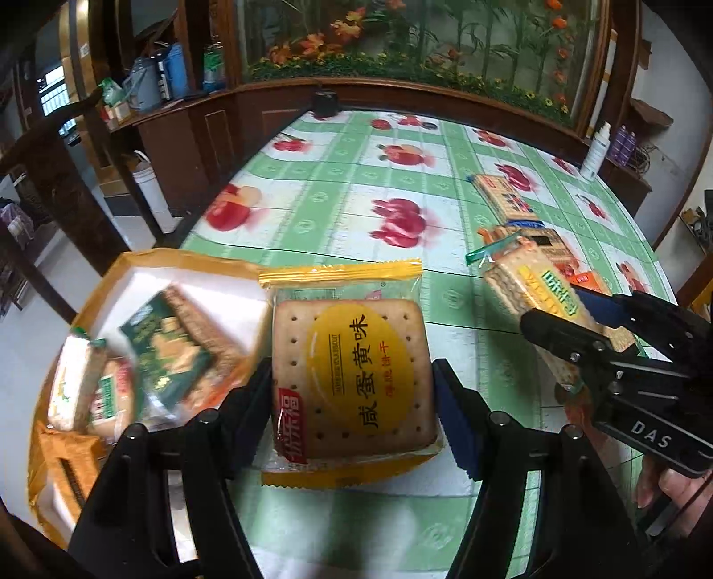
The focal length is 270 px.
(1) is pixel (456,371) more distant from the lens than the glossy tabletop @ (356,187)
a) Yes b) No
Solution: b) No
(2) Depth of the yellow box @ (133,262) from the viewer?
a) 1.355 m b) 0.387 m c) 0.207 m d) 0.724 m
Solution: c) 0.207 m
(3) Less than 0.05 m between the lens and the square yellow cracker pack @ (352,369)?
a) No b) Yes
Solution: a) No
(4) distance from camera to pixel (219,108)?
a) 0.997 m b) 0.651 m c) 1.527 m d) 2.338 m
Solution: a) 0.997 m
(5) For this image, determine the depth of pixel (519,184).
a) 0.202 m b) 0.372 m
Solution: b) 0.372 m
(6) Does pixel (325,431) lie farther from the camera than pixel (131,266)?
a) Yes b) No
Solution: b) No
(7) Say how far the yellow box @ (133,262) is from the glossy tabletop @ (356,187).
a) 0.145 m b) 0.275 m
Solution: b) 0.275 m
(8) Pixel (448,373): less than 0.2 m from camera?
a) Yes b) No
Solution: a) Yes
